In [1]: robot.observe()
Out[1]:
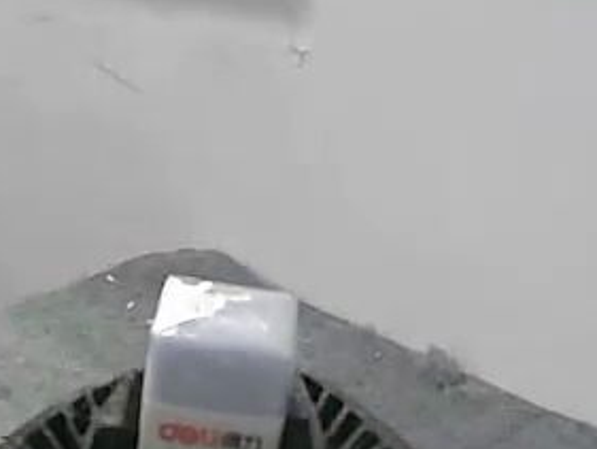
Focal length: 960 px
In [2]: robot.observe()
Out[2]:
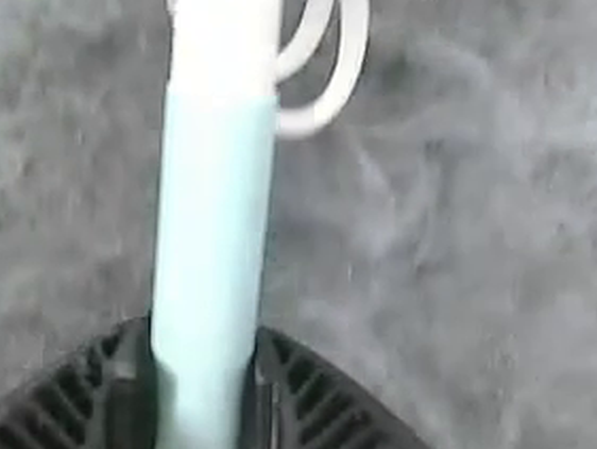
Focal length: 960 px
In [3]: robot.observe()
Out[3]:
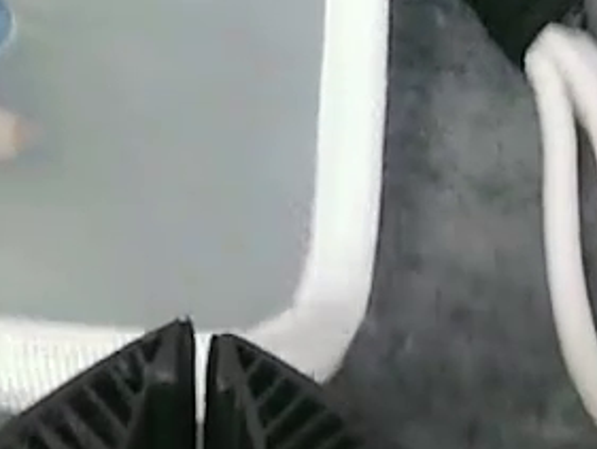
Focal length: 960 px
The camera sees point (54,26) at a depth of 18.7 centimetres.
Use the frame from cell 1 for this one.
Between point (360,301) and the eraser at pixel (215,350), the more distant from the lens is point (360,301).
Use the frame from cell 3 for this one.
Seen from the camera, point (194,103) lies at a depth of 18.1 centimetres.
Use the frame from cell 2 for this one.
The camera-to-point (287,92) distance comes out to 23.1 centimetres.
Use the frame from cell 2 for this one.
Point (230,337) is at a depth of 12.0 centimetres.
